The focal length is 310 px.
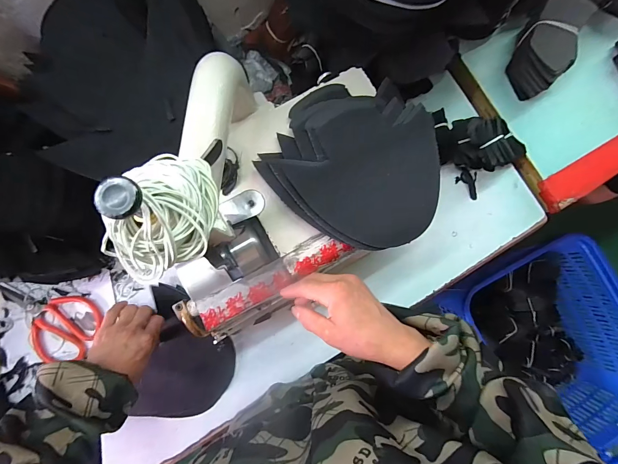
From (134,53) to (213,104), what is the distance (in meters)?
0.145

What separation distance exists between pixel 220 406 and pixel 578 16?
893 mm

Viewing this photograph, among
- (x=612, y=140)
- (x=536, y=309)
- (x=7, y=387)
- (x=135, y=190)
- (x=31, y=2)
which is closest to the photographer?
(x=135, y=190)

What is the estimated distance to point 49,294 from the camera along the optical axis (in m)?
0.500

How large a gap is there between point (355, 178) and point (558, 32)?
0.466 m

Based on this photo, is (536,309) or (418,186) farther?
(536,309)

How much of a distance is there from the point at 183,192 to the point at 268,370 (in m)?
0.402

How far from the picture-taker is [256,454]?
279mm

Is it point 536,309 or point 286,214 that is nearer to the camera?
point 286,214

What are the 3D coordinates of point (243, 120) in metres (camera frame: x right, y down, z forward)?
(-0.086, -0.145, 0.399)

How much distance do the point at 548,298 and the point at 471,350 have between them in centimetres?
109.9

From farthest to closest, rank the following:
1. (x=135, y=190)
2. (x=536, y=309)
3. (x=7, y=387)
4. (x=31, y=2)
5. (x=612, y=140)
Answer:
(x=536, y=309) → (x=612, y=140) → (x=7, y=387) → (x=31, y=2) → (x=135, y=190)

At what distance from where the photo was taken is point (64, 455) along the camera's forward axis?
1.032 feet

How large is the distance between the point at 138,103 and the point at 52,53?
0.275ft

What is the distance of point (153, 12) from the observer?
32.8 cm

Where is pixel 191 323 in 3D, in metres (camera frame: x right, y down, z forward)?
(-0.147, 0.114, 0.386)

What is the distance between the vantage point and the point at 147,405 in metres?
0.474

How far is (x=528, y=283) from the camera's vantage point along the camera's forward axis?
1.133 meters

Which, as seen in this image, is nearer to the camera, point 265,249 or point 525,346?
point 265,249

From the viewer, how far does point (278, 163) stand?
1.233 feet

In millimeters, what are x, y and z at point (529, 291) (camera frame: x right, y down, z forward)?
(819, 222, 1142)

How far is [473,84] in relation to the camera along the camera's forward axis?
576mm

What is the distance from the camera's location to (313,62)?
1.685 feet
